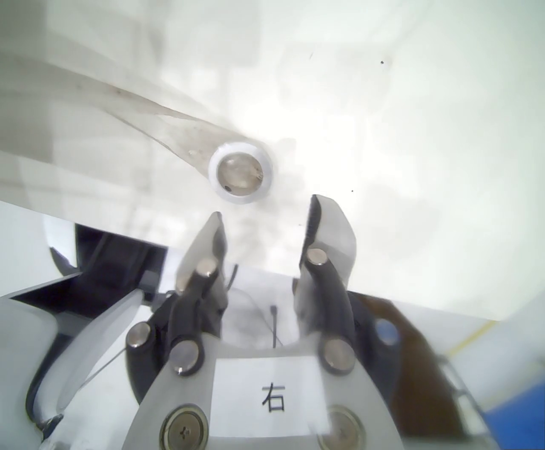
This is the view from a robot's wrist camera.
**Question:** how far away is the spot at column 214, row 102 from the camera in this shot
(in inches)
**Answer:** Around 5.6 in

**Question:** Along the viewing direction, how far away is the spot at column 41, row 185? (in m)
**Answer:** Around 0.175 m

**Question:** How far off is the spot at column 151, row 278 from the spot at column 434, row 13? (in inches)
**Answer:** Around 37.4 in

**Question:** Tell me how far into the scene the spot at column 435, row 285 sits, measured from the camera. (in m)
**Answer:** Around 0.250 m

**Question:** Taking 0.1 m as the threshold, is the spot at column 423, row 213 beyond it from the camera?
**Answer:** Yes

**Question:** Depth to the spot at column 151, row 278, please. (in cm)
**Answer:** Around 79.2 cm

